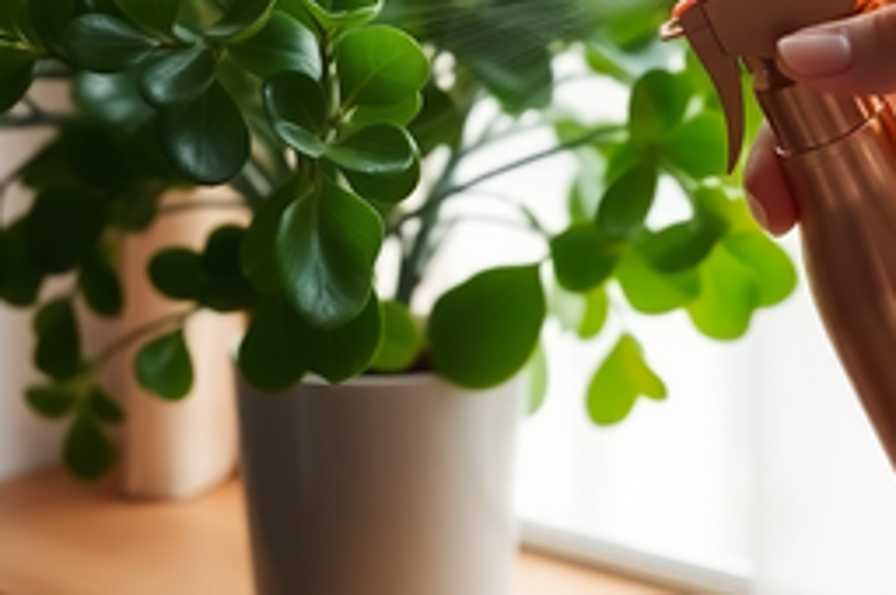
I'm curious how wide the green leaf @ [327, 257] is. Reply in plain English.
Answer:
Probably around 3.3 centimeters.
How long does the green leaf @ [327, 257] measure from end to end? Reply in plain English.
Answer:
It measures roughly 4.9 centimeters.
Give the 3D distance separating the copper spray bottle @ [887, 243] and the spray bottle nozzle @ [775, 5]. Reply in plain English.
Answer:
roughly 8.3 centimeters
